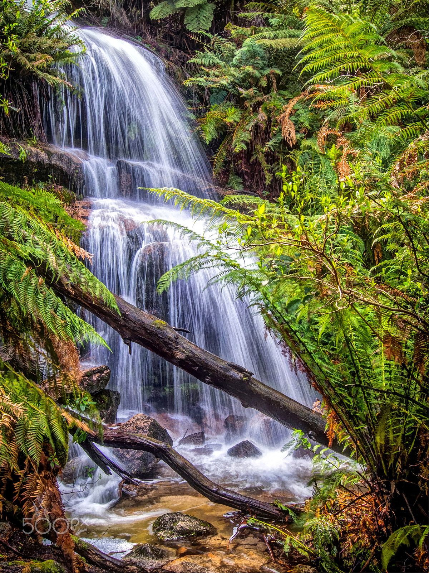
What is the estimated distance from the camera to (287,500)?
129 inches

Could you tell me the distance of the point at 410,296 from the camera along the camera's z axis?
5.07ft

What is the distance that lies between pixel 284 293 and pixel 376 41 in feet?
4.83

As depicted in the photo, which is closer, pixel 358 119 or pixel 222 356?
pixel 358 119

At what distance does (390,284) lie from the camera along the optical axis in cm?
187

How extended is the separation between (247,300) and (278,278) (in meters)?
3.85

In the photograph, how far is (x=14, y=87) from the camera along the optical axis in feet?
20.7

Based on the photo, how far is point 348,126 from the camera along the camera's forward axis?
5953 mm

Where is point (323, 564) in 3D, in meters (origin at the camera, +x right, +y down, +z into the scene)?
(0.48, 1.23, 1.61)

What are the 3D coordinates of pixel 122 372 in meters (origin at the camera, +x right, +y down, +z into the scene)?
(-1.36, 1.27, 5.38)

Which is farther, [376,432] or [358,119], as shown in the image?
[358,119]

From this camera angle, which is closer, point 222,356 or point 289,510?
point 289,510

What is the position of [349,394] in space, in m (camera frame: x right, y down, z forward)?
(0.60, 0.48, 1.62)

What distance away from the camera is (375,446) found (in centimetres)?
152

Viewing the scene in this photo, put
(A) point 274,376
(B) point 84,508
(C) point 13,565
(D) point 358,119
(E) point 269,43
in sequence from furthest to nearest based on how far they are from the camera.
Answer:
(E) point 269,43, (A) point 274,376, (B) point 84,508, (D) point 358,119, (C) point 13,565

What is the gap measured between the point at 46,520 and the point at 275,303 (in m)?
1.41

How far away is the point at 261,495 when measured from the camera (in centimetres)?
338

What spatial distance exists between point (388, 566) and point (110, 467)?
6.48 ft

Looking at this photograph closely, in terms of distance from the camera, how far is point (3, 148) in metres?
2.15

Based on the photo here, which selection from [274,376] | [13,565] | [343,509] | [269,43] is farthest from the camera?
[269,43]

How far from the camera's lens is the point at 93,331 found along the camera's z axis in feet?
6.49

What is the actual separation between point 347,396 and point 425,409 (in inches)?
11.9

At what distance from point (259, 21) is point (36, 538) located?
10.4 meters
